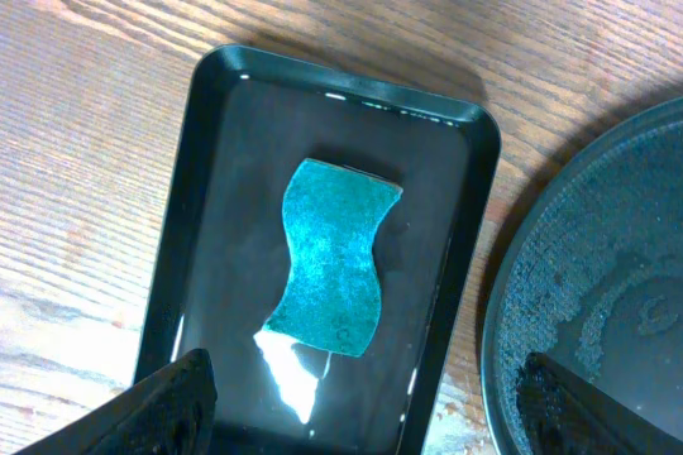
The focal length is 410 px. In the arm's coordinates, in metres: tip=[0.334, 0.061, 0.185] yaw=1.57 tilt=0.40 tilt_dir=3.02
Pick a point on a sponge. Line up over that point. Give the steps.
Sponge: at (333, 258)
Spot straight below the gripper: (352, 266)
Offset right in the image ≈ -0.013 m
Offset up in the image ≈ 0.005 m
Image right, in the arm's axes = (cos(yaw), sin(yaw)) = (cos(1.57), sin(1.57)) = (0.001, 1.000)
Image up, in the arm's axes = (-sin(yaw), cos(yaw)) = (-1.000, 0.001)
Move = offset right * image right + offset up * image up = -0.013 * (0.001, 1.000) + 0.005 * (-1.000, 0.001) = (-0.005, -0.013) m
Target = tip + move = (0.334, 0.061) + (-0.005, -0.013) = (0.329, 0.048) m
Distance to move = sqrt((-0.005)^2 + (-0.013)^2) = 0.014 m
Lined up before moving (within 0.02 m)? 0.014 < 0.02, so yes
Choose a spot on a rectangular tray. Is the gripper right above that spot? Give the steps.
Rectangular tray: at (213, 190)
Spot straight below the gripper: (352, 266)
Offset right in the image ≈ -0.096 m
Offset up in the image ≈ 0.049 m
Image right, in the arm's axes = (cos(yaw), sin(yaw)) = (cos(1.57), sin(1.57)) = (0.001, 1.000)
Image up, in the arm's axes = (-sin(yaw), cos(yaw)) = (-1.000, 0.001)
Move = offset right * image right + offset up * image up = -0.096 * (0.001, 1.000) + 0.049 * (-1.000, 0.001) = (-0.049, -0.096) m
Target = tip + move = (0.334, 0.061) + (-0.049, -0.096) = (0.285, -0.035) m
Distance to move = sqrt((-0.049)^2 + (-0.096)^2) = 0.108 m
Lined up (within 0.02 m)? 0.108 >= 0.02, so no
